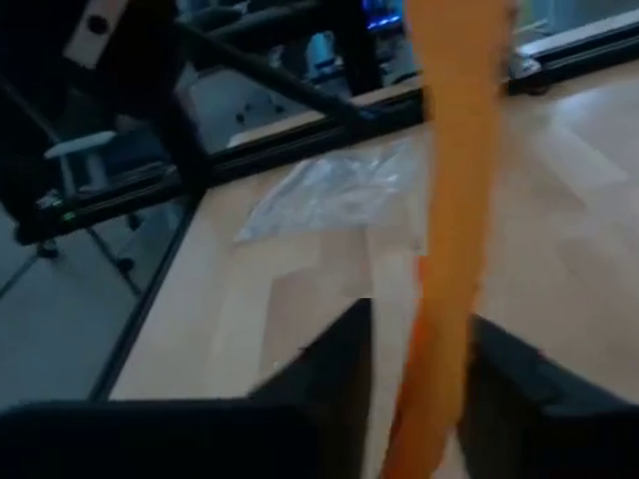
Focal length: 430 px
Q1. I'd like the distance from the camera to pixel (274,186). (in centimeters) Roughly is fine.
A1. Roughly 52 centimeters.

Q2. i need the depth for pixel (160,190)
(in centimeters) Roughly is fine.
A2. Roughly 60 centimeters.

Q3. In this picture, how far from the camera is pixel (535,109)? (in centimeters) Roughly is fine.
A3. Roughly 46 centimeters.

